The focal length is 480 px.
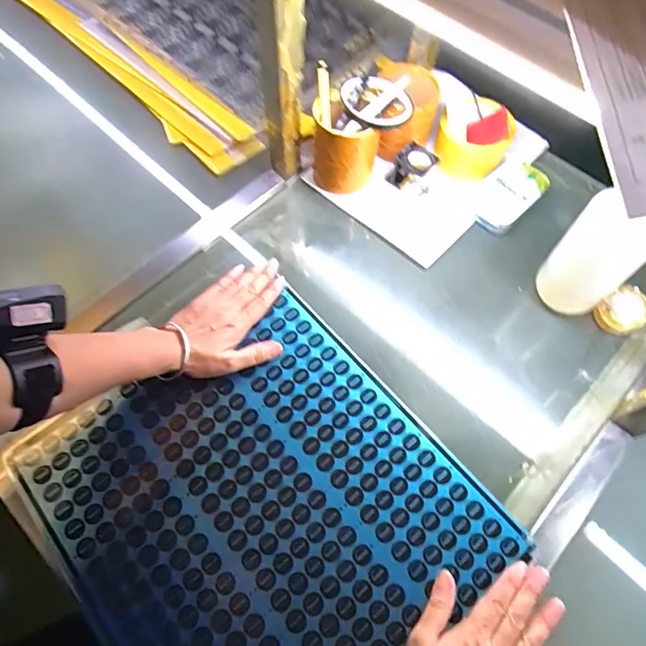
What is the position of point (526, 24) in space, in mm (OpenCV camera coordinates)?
(158, -232, 372)

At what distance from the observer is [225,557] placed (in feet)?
1.449

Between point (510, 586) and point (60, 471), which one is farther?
point (60, 471)

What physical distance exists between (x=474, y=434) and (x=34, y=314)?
42.4 centimetres

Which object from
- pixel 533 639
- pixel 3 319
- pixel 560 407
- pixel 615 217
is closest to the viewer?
pixel 3 319

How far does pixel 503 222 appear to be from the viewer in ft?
1.997

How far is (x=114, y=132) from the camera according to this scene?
45.91 inches

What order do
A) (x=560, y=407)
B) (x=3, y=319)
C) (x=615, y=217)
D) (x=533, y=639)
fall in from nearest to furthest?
(x=3, y=319) < (x=533, y=639) < (x=615, y=217) < (x=560, y=407)

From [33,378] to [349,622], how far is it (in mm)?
334

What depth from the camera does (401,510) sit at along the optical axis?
1.514 ft

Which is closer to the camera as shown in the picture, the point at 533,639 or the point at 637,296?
the point at 533,639

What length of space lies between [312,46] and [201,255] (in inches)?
17.35

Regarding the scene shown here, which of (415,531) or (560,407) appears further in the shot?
(560,407)

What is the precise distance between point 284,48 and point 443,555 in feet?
1.678

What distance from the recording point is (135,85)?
727 millimetres

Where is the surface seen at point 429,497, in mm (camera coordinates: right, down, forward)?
(104, 170, 468)

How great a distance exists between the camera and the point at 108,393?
510mm

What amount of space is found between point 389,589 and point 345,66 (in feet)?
2.401

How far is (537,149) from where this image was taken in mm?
679

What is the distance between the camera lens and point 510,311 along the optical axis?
0.576 meters

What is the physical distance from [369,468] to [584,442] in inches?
8.94

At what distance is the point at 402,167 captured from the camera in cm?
61.7

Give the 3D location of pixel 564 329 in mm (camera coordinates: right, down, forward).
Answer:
(285, 8, 566)
